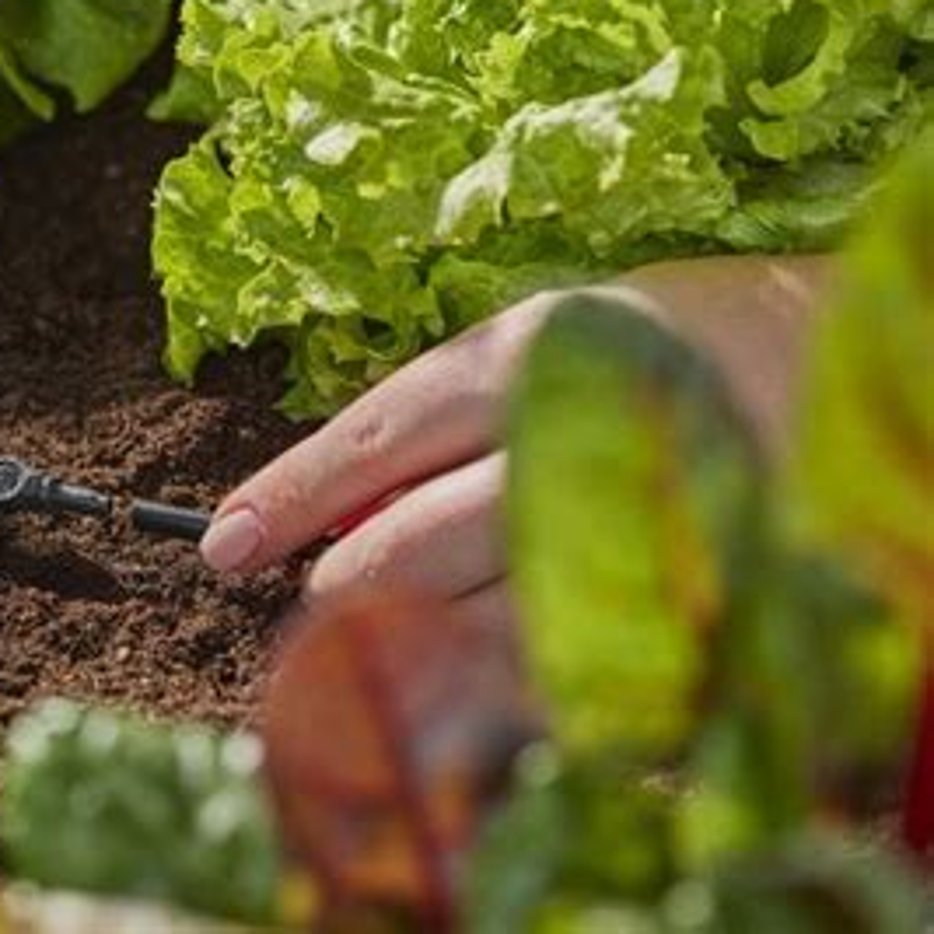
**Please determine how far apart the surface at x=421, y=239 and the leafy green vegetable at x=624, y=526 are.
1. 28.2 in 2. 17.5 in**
2

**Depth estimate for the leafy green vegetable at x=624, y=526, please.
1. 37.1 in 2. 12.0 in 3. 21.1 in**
1

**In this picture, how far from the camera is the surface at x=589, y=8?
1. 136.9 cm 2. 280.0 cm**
1

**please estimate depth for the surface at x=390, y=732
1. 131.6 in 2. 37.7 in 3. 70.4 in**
2

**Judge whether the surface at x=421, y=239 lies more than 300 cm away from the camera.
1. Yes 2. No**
2

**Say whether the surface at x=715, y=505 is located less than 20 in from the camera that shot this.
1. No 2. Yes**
1

